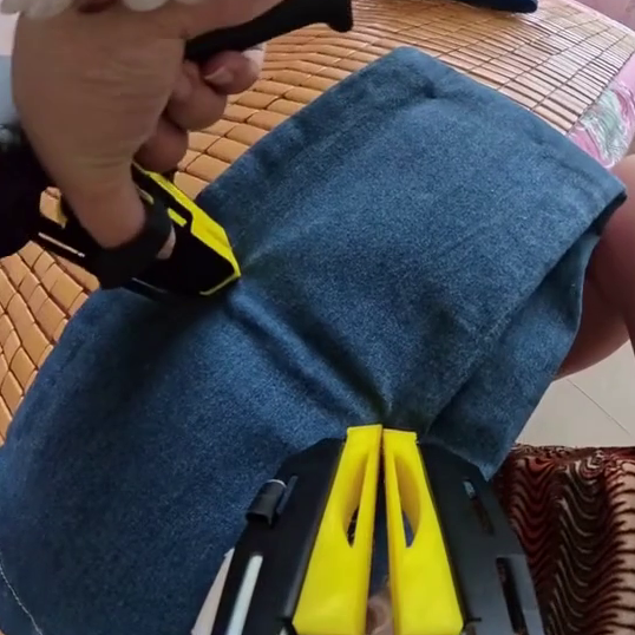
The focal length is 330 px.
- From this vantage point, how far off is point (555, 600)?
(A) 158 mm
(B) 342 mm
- A
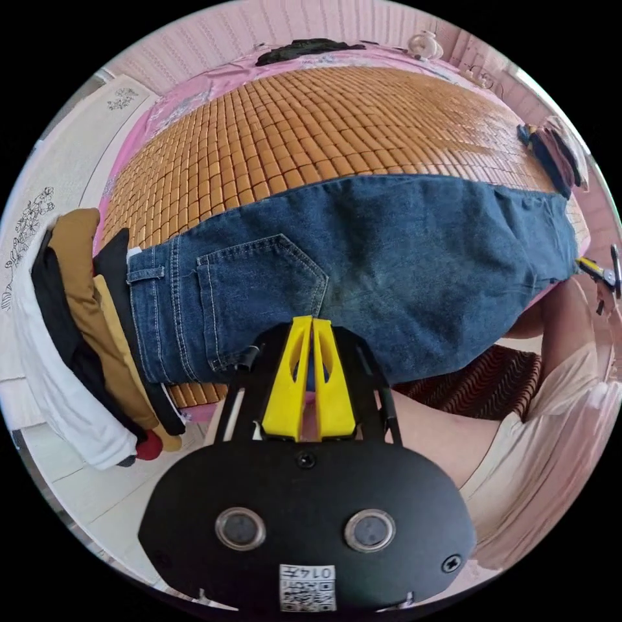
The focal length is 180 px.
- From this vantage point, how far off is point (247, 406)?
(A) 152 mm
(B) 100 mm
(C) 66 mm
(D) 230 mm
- C
